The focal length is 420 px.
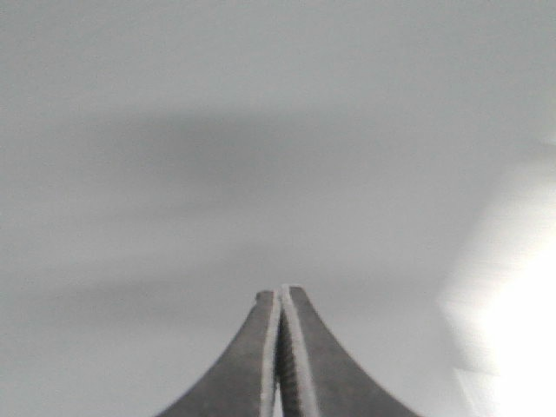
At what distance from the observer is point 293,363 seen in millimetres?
85

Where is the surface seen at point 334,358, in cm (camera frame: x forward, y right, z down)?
(7.9, 1.0, 2.9)

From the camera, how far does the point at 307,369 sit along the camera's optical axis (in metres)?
0.076

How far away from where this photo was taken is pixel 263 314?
98 millimetres

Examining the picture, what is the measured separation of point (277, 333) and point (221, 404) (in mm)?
30

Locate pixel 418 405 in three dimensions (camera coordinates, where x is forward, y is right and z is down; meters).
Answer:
(0.326, 0.104, 0.156)

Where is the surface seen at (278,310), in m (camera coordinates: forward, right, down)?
(0.100, -0.001, 0.026)

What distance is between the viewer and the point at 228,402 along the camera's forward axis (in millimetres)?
65

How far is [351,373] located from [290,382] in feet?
0.066

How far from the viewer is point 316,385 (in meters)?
0.070

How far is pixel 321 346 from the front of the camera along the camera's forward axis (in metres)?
0.083

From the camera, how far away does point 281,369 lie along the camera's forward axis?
102mm

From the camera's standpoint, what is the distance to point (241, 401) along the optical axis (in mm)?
65

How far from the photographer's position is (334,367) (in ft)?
0.248
